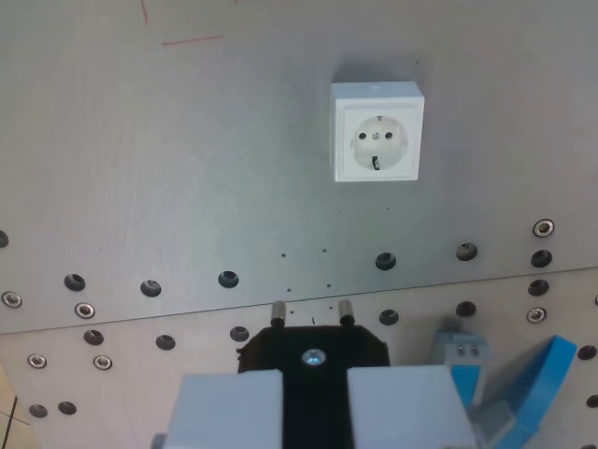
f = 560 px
At what distance from the camera does the blue plastic holder at (528, 393) appear?
53.5 cm
At what distance from the camera does the white socket at (377, 132) appear?
40.8 cm
At what distance from the camera does pixel (263, 324) appear?
52.7 cm
